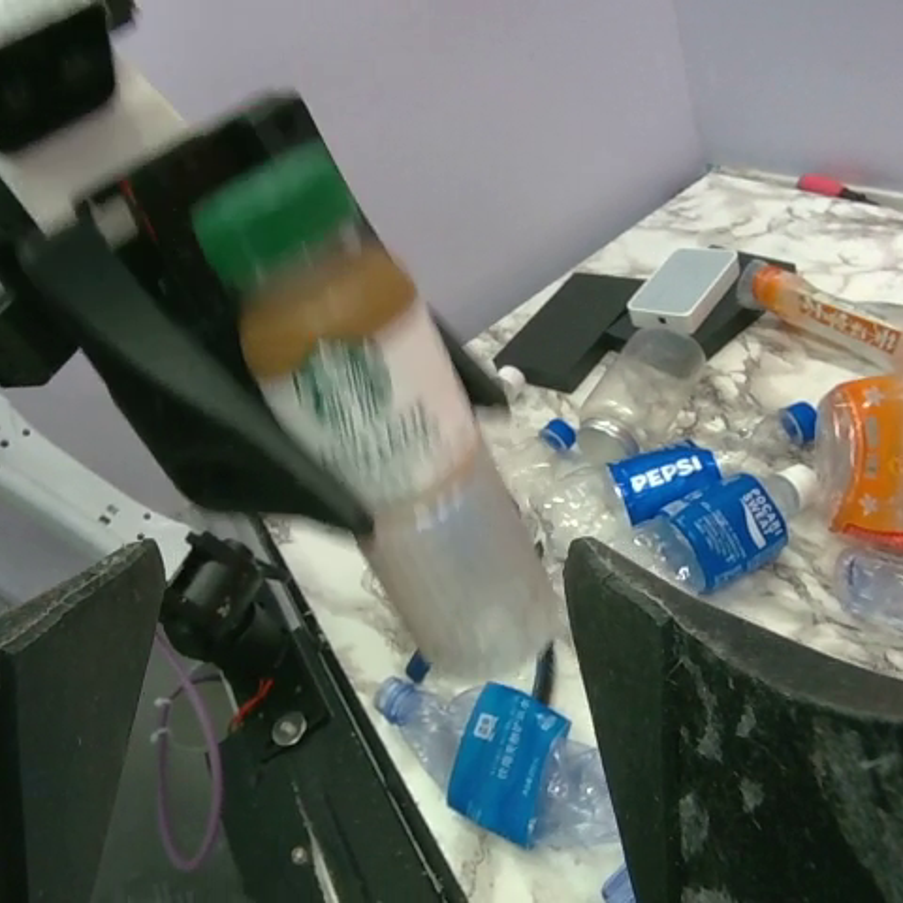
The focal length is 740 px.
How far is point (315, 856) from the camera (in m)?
0.523
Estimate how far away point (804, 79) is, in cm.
77.8
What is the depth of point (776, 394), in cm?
63.6
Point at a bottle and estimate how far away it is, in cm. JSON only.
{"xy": [343, 352], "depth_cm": 18.2}
